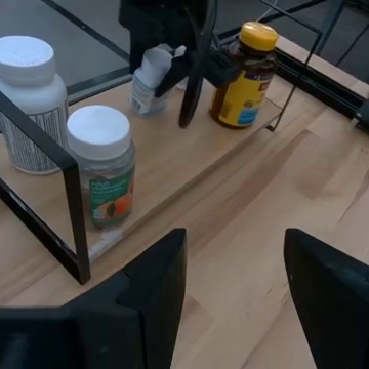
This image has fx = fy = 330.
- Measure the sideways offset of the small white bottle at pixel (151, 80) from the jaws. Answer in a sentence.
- Laterally, the small white bottle at pixel (151, 80) lies away from the gripper tips by 8.4 cm to the left.
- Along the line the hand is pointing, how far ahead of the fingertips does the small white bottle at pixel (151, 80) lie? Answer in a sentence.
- The gripper's remaining advance to be level with the small white bottle at pixel (151, 80) is 33.8 cm.
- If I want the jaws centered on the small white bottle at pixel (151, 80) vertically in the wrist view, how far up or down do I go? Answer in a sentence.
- In the eye-in-hand camera, the up/down gap between the gripper's aim and the small white bottle at pixel (151, 80) is 4.0 cm up.
